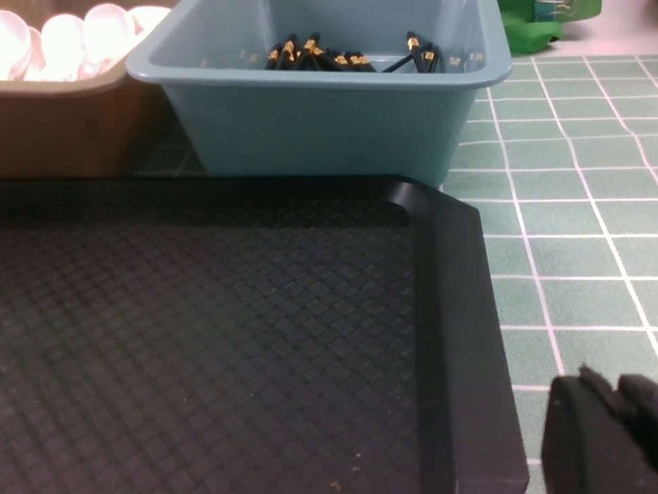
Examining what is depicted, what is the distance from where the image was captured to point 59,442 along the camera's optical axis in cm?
28.2

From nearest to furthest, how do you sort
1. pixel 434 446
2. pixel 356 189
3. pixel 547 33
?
pixel 434 446
pixel 356 189
pixel 547 33

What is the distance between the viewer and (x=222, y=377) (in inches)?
11.89

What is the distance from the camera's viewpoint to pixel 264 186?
41.6 cm

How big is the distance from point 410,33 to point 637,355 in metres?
0.412

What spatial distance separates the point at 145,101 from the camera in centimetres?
46.4

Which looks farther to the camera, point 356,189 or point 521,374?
point 356,189

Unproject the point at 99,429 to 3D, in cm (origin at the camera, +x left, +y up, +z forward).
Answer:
(10.2, -8.2, 28.5)

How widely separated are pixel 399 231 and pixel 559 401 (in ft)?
0.950

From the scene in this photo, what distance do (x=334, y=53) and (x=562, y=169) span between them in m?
0.283

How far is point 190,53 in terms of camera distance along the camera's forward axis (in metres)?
0.453

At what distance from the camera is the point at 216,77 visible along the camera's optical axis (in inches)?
13.91

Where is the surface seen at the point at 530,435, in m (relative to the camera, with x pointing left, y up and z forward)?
(-0.088, -0.082, 0.266)

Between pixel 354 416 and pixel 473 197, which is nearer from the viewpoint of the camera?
pixel 354 416

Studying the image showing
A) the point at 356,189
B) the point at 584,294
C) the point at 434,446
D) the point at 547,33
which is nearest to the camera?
the point at 434,446

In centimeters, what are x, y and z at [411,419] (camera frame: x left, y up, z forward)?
(-3.6, -7.6, 27.1)

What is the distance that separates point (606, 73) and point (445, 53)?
0.151 metres

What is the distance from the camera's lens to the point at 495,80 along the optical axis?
33.7 cm

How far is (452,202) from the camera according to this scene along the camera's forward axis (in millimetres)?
365

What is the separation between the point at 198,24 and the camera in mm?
478

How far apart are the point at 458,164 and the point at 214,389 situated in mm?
253

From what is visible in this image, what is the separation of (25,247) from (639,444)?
1.282 ft

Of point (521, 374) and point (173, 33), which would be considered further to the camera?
point (173, 33)
